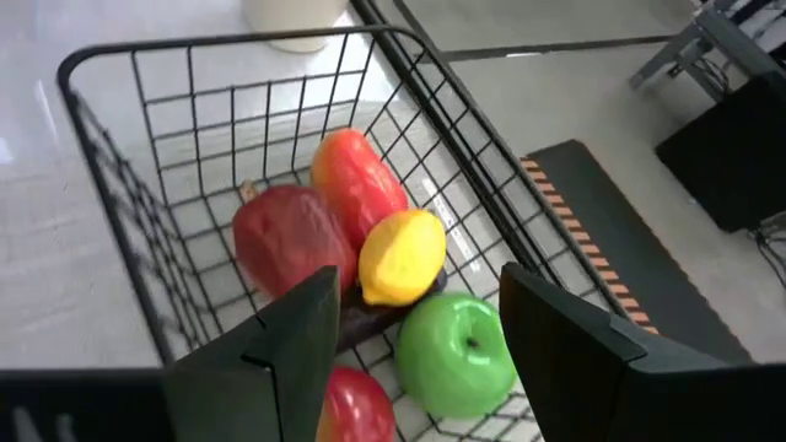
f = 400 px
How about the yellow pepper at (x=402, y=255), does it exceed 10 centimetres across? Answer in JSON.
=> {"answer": false}
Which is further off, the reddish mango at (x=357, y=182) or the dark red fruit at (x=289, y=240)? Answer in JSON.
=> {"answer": "reddish mango"}
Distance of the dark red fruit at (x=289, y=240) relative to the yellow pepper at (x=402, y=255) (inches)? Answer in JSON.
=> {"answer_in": 2.7}
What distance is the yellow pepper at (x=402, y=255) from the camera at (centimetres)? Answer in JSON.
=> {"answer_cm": 24.6}
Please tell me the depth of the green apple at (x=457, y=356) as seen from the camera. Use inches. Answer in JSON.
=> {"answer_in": 9.3}
